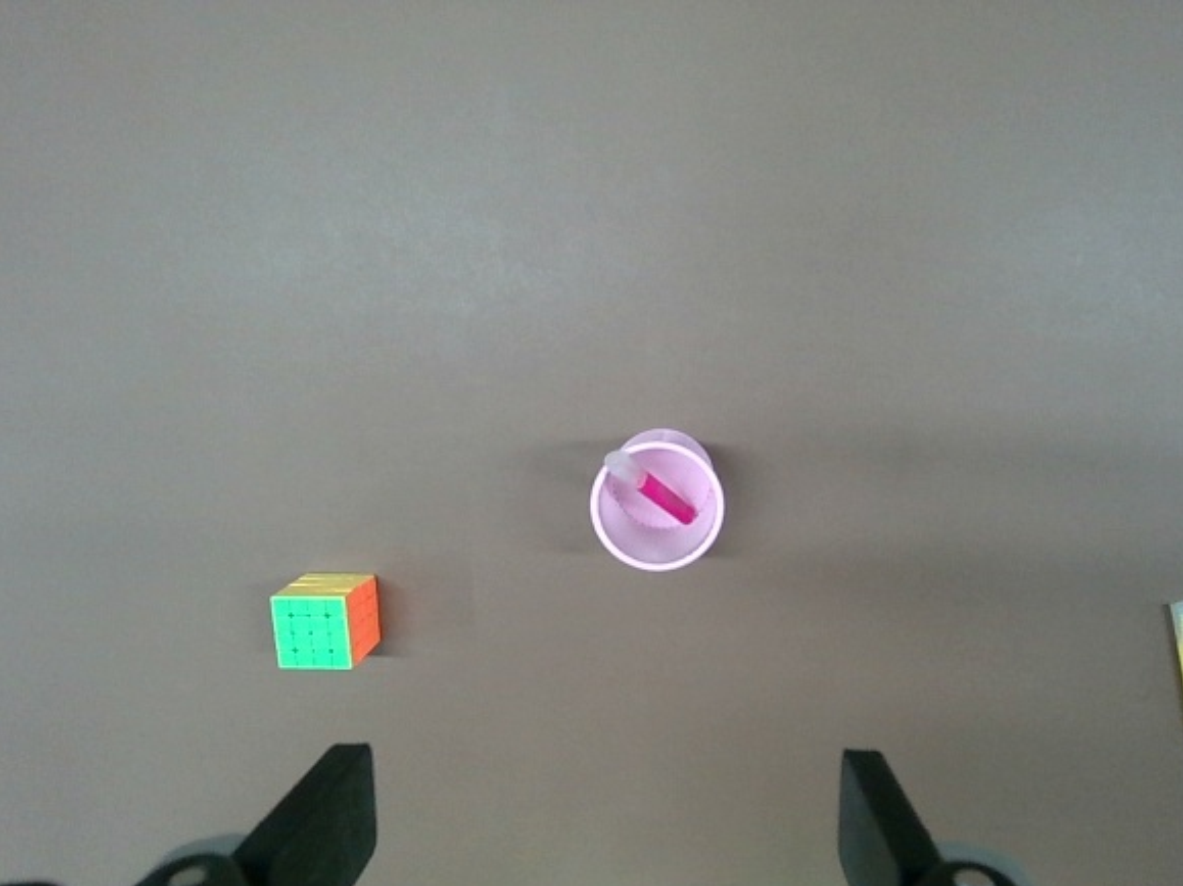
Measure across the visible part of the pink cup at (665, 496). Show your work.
True size: about 9.7 cm
Opposite edges: (611, 551), (708, 454)
Apparent size = sqrt((708 - 611)^2 + (551 - 454)^2) = 137 px
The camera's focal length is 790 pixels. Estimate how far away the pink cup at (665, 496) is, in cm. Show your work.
Depth = focal length * true size / apparent size = 790 * 9.7 / 137 = 55.9 cm
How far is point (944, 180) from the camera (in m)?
0.578
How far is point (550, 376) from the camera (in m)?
0.621
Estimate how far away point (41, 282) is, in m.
0.625
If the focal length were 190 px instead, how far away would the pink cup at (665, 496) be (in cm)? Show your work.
Depth = focal length * true size / apparent size = 190 * 9.7 / 137 = 13.5 cm
